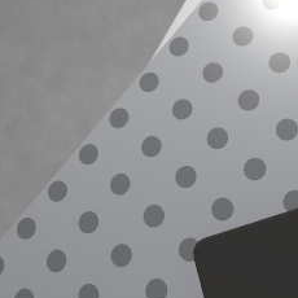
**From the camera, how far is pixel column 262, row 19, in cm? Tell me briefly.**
Approximately 37.3 cm.

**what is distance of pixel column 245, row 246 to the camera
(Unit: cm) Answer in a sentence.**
Pixel column 245, row 246 sits about 34.2 cm away.

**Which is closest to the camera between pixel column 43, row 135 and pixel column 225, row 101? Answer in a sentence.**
Pixel column 225, row 101 is nearer the lens.

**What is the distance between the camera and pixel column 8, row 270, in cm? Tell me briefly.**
Around 40.7 cm.

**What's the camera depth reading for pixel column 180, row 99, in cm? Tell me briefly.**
About 38.5 cm from the camera.

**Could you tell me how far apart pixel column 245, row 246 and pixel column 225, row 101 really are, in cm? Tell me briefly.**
9.9 cm or so.

